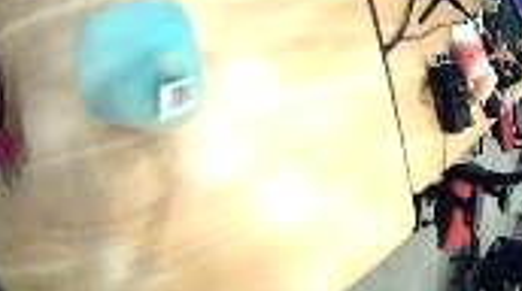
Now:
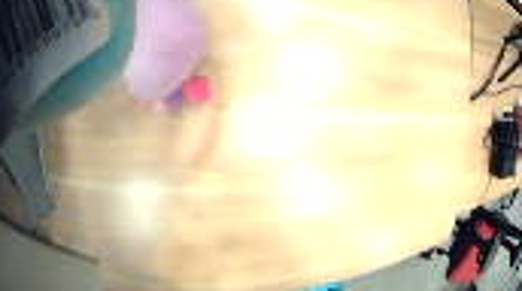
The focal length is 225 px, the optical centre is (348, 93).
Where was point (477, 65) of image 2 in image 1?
[386, 6]
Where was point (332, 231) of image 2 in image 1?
[227, 284]
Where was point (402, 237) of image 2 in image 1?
[341, 257]
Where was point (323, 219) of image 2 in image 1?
[205, 273]
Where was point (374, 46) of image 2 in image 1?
[197, 12]
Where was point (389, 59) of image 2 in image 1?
[226, 22]
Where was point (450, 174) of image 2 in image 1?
[383, 153]
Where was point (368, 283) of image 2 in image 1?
[365, 278]
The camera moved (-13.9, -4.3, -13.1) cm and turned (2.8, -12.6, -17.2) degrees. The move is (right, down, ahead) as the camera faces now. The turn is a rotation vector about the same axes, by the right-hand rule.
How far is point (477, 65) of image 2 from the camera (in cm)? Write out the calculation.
Same point in image 1: (386, 6)
Lens distortion: too large to triangulate
Depth by eye ≈ 62.3 cm
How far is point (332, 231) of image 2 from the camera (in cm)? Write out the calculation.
Same point in image 1: (227, 284)
Lens distortion: too large to triangulate
Depth by eye ≈ 35.5 cm
